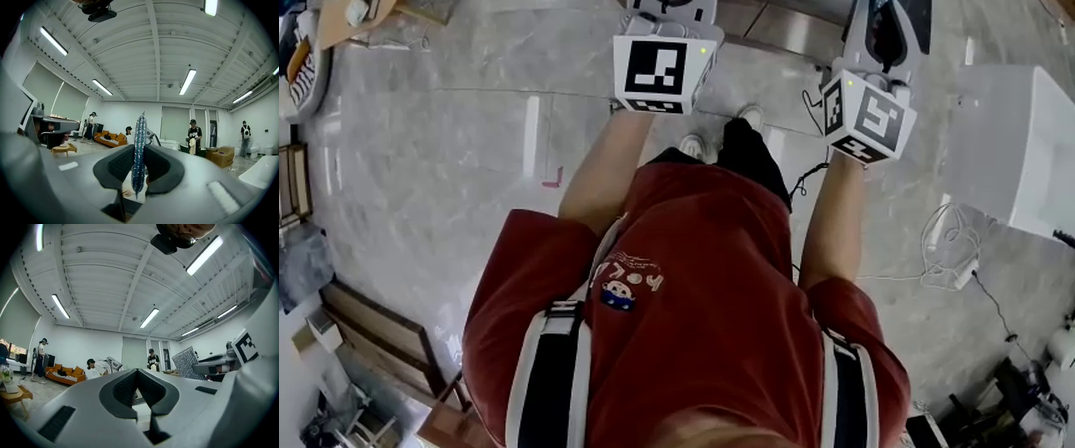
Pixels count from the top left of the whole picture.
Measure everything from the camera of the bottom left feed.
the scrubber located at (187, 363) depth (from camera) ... 17cm
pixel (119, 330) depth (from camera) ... 303cm
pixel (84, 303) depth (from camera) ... 161cm
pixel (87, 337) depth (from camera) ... 263cm
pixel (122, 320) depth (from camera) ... 243cm
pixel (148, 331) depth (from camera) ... 365cm
